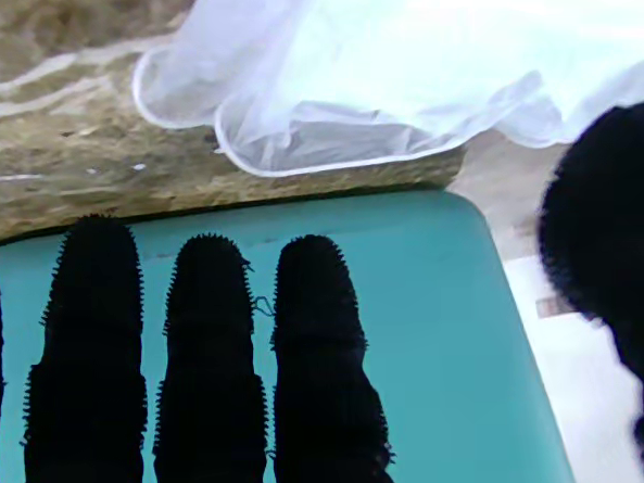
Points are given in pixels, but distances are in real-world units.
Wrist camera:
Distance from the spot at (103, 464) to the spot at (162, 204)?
Approximately 0.134 metres

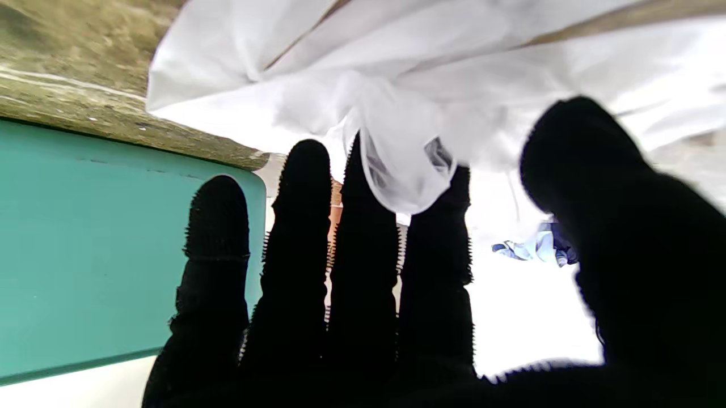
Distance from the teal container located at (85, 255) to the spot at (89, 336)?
Approximately 0.051 metres

